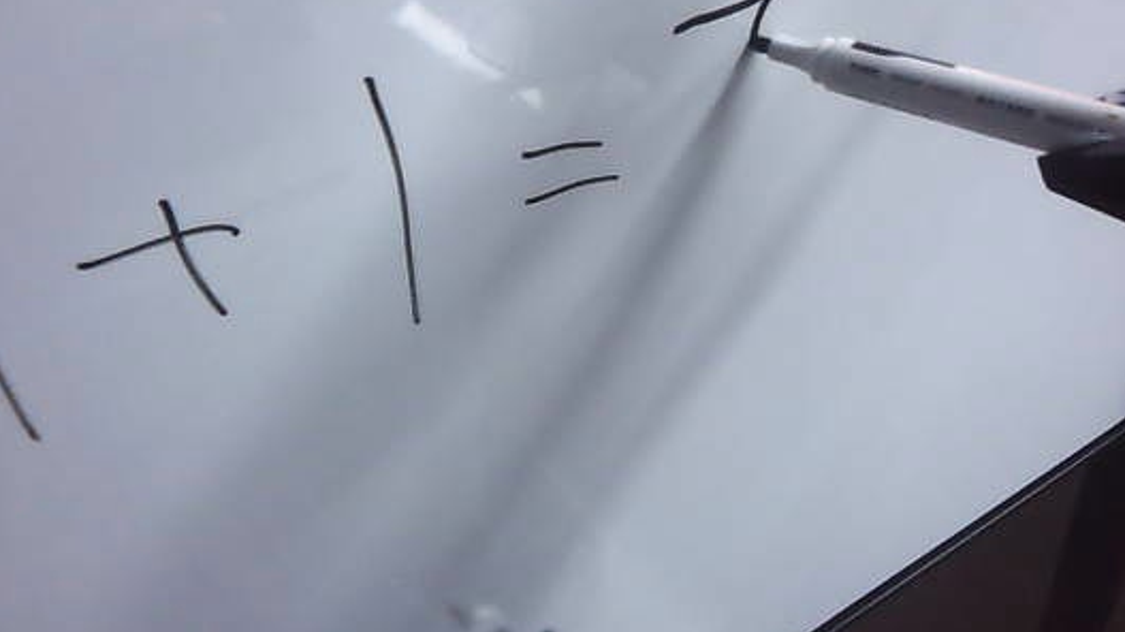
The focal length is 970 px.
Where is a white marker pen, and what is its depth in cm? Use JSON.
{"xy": [1038, 118], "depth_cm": 24.1}
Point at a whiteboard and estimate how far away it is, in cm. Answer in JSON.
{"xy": [696, 391], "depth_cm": 35.0}
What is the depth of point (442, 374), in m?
0.280
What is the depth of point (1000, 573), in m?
1.285
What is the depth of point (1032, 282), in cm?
44.8
